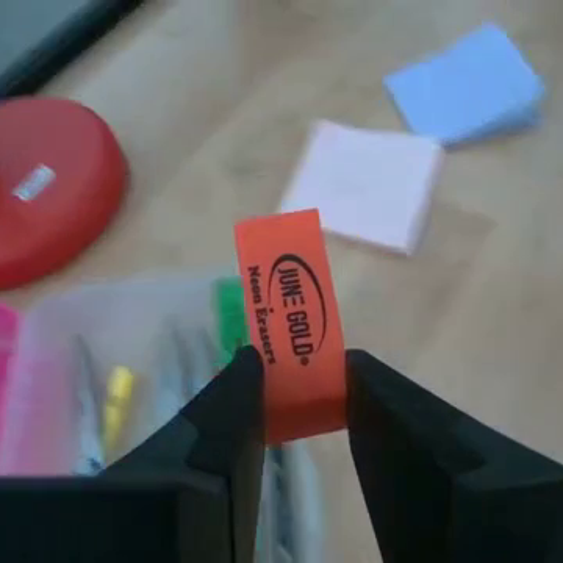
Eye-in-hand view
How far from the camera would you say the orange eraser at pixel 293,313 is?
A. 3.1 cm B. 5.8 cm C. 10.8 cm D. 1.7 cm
C
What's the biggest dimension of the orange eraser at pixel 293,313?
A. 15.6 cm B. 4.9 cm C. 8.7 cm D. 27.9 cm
B
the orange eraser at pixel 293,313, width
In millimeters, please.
19 mm
